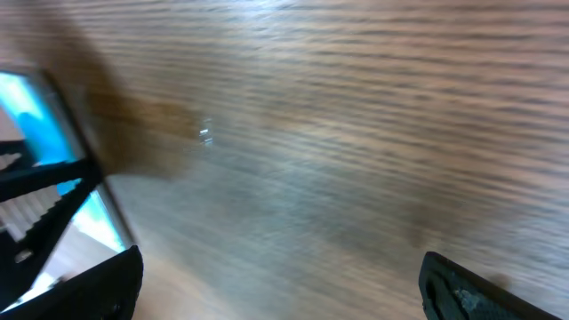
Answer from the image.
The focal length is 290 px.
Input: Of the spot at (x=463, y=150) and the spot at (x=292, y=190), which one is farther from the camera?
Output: the spot at (x=292, y=190)
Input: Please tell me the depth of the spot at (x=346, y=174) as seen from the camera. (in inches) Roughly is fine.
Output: approximately 4 inches
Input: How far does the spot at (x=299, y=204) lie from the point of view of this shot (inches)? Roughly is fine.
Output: approximately 5 inches
